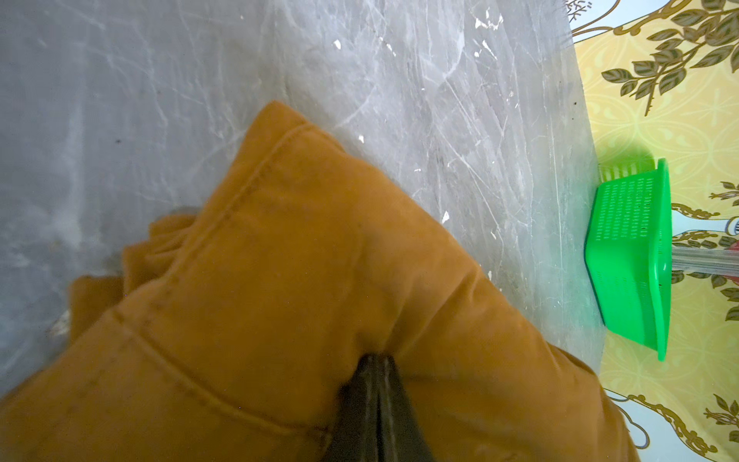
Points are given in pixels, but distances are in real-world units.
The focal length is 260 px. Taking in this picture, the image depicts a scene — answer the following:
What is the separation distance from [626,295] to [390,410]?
2.070ft

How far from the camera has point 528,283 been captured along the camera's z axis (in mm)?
308

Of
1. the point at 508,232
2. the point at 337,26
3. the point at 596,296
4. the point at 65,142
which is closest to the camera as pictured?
the point at 65,142

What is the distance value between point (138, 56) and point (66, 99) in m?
0.03

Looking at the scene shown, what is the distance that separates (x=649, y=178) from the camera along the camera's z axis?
48.4 centimetres

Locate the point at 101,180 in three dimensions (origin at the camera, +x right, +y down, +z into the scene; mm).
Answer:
(-90, -14, 86)

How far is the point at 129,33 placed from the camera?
0.09 meters

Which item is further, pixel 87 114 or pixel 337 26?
pixel 337 26

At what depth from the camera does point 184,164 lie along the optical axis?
10.0 centimetres

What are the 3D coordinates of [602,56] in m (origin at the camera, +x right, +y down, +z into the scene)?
(0.389, -0.264, 0.432)

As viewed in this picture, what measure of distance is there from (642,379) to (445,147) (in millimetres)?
786

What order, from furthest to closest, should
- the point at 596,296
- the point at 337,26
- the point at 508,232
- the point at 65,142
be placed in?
the point at 596,296 > the point at 508,232 > the point at 337,26 > the point at 65,142

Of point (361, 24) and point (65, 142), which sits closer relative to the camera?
point (65, 142)

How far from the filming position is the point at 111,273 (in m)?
0.09

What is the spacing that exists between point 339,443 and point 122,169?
0.350 ft

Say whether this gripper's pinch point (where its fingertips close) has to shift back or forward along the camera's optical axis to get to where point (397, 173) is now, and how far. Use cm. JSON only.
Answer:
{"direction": "forward", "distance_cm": 7.4}

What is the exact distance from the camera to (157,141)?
0.310 feet

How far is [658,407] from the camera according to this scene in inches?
21.89

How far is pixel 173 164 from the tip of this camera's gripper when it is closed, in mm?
104

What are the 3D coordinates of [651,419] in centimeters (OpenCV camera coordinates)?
(60.5, 39.3, 55.5)

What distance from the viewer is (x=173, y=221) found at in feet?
0.30

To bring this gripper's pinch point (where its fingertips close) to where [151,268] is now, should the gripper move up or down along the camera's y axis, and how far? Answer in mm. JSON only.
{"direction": "up", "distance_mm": 37}

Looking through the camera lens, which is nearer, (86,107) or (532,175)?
(86,107)

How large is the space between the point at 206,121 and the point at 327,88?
0.06 m

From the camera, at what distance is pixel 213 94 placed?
0.10 meters

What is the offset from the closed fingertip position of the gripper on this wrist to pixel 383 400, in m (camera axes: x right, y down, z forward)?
(0.003, -0.005, -0.023)

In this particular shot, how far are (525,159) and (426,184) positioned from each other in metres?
0.18
